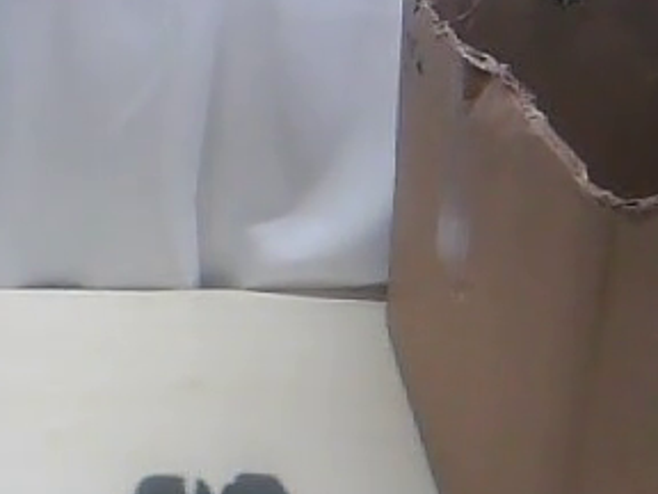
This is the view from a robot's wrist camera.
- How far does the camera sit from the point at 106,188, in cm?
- 69.4 cm
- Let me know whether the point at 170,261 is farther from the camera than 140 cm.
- no
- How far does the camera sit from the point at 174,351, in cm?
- 63.9 cm
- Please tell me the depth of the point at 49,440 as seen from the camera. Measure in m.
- 0.550 m
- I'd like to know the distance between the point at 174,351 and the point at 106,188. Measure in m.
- 0.121 m
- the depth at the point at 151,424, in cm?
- 56.6 cm
